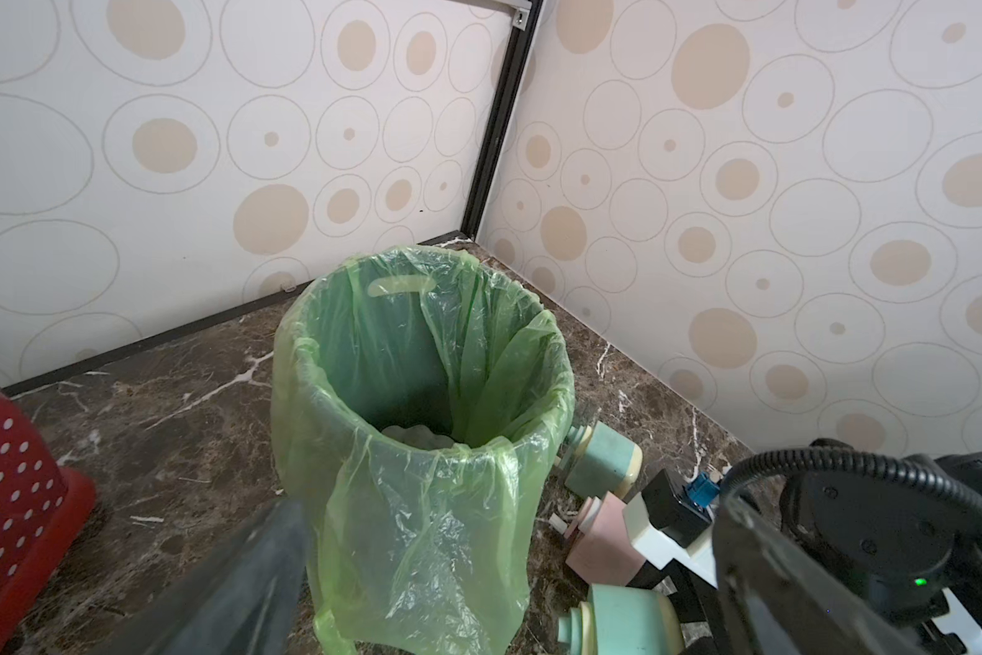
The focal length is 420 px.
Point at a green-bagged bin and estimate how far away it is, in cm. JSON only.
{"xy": [412, 340], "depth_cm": 40.2}
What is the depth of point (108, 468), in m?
0.390
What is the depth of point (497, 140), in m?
0.843
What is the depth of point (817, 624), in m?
0.063
